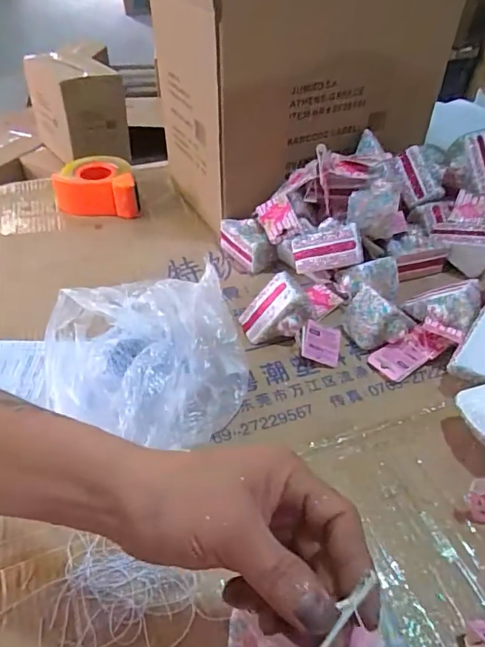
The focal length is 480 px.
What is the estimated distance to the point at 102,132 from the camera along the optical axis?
1.824 meters

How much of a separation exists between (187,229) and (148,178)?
15.3cm

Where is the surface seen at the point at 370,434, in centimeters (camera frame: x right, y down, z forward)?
(13.5, 11.7, 51.2)

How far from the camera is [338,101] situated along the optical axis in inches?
26.83

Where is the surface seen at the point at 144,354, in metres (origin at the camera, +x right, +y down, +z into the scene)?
(-0.101, 0.032, 0.496)

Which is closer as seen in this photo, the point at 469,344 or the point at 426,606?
the point at 426,606

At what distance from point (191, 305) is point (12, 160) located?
167.4cm

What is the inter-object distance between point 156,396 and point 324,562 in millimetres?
254

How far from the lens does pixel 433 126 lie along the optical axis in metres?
1.088

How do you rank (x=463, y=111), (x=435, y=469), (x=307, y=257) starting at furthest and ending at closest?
(x=463, y=111) → (x=307, y=257) → (x=435, y=469)

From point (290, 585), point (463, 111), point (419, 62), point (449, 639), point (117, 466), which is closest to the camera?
point (290, 585)

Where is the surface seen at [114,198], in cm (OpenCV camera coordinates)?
(-21.1, -20.5, 79.4)

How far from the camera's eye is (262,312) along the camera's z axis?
1.957 ft

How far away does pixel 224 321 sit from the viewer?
546mm

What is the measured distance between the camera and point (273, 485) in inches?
10.13

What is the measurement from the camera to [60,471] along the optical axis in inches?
10.77

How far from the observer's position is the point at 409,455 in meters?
0.494

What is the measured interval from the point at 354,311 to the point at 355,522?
1.225ft

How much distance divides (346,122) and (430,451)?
1.568ft

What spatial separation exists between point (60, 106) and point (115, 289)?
1.474 meters

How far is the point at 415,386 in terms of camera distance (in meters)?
0.557

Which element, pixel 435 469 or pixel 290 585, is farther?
pixel 435 469

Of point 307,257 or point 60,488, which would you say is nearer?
point 60,488
